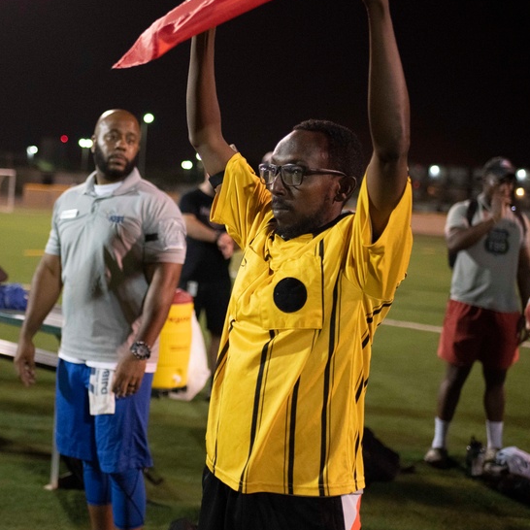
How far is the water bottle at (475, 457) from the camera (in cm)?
525.4
